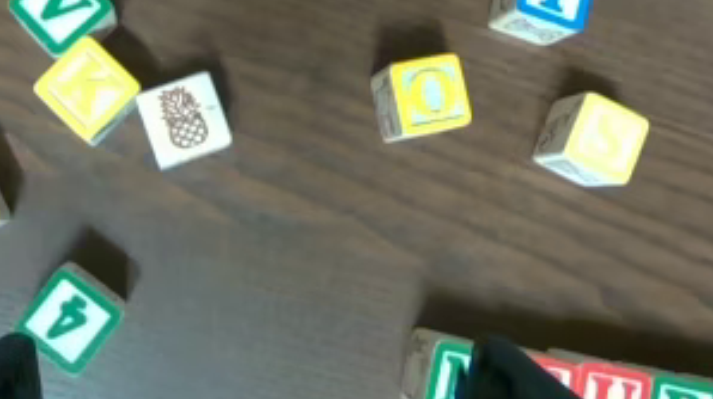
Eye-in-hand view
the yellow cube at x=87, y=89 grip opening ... 1.3 inches
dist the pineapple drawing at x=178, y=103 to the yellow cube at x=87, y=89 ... 1.4 inches
